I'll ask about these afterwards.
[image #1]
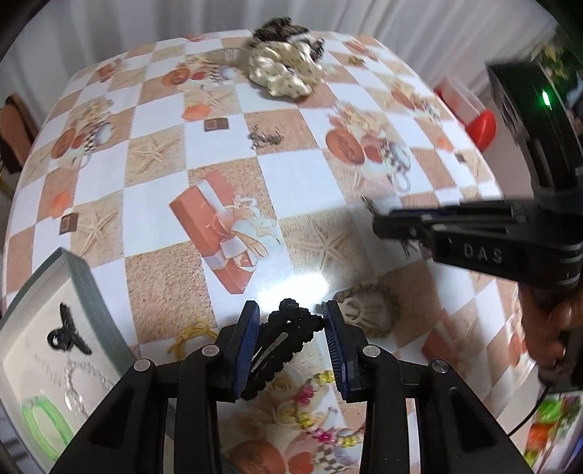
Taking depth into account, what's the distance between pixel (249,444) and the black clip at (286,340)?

9.8 centimeters

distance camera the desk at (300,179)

20.0 centimeters

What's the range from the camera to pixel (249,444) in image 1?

11.4 centimeters

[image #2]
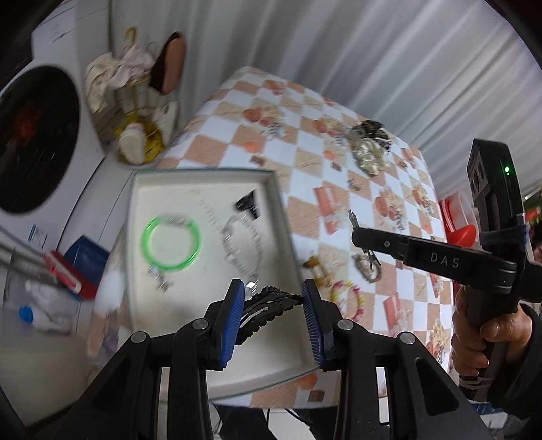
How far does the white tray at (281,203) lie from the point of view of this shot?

29.4 centimeters

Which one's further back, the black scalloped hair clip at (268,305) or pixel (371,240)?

pixel (371,240)

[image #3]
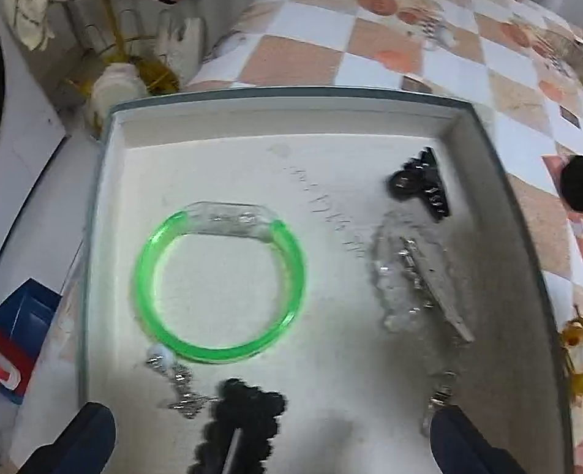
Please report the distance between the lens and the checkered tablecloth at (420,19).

31.6 centimeters

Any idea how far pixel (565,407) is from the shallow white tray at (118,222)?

24.3 centimeters

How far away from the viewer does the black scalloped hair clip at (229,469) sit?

13.3 centimeters

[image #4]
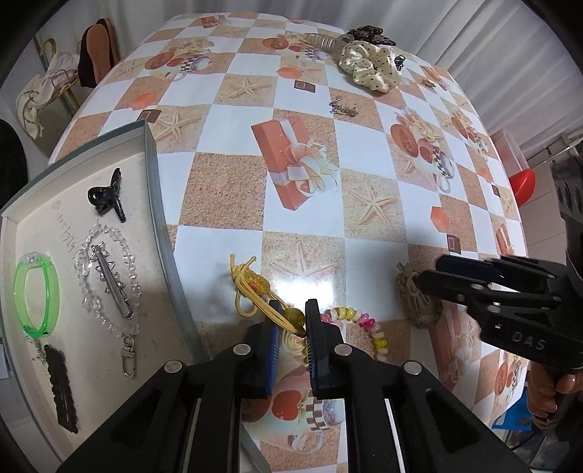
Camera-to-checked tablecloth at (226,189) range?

16.4 centimeters

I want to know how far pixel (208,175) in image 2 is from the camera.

28.5 centimeters

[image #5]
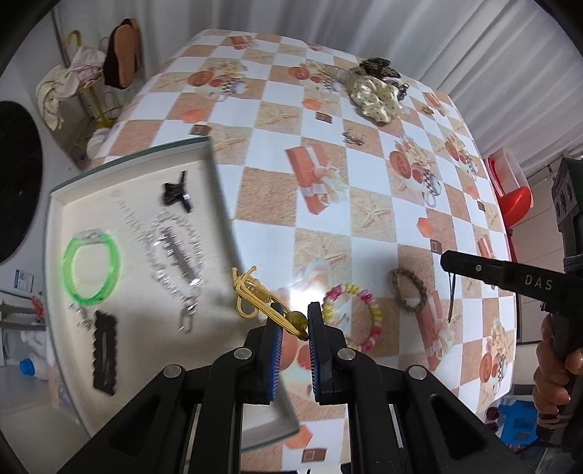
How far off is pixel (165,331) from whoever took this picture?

17.0 centimeters

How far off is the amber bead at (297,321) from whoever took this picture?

11.4 centimeters

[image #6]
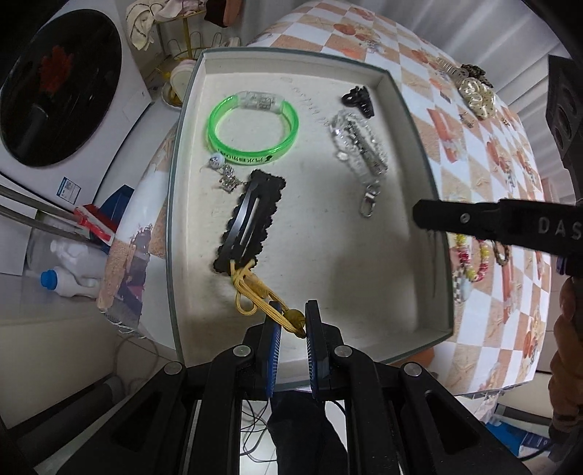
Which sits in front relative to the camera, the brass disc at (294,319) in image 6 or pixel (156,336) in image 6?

the brass disc at (294,319) in image 6

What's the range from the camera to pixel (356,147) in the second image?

46.2 centimeters

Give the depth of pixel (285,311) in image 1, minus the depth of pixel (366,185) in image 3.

-9.1 centimeters

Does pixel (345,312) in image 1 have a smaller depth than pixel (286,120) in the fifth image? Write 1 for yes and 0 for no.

1

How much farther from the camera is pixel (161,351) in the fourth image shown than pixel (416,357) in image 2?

7.2 centimeters

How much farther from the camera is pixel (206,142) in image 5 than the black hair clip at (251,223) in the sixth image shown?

5.8 centimeters

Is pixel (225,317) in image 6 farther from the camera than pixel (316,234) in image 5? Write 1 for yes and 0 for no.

0

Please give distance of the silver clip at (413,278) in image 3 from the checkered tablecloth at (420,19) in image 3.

28.1 centimeters

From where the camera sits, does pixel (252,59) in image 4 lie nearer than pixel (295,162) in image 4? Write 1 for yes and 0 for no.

0

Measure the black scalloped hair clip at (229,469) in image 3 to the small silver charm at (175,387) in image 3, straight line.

4.3 centimeters

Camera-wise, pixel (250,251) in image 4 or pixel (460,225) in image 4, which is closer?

pixel (250,251) in image 4

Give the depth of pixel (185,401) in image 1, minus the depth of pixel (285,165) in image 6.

-12.8 centimeters

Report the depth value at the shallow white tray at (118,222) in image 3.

18.4 centimeters

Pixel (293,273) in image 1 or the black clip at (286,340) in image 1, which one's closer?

the black clip at (286,340) in image 1

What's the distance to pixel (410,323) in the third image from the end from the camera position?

16.8 centimeters

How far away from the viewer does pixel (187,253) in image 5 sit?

19.8 centimeters

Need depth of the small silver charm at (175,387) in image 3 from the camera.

15.0 centimeters

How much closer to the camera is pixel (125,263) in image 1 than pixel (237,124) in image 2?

23.2 centimeters

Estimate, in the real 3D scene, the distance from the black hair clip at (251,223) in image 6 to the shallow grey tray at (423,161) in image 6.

16.3 centimeters

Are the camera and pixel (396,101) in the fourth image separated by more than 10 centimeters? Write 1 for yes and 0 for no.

1

